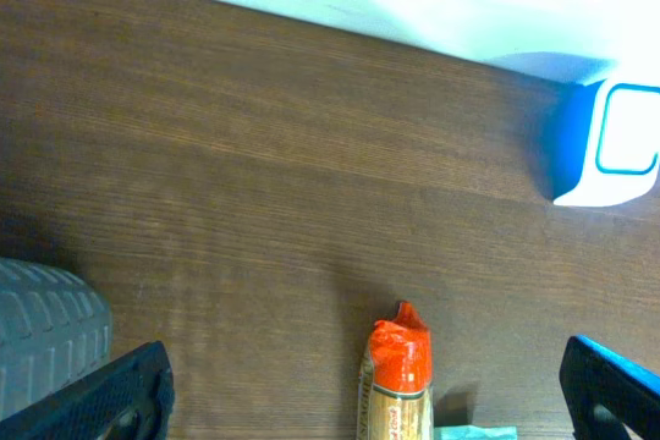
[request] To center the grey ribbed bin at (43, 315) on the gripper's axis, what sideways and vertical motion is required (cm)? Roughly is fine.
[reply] 19 to the left and 8 down
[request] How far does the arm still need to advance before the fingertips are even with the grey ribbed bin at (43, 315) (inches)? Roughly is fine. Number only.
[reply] 4
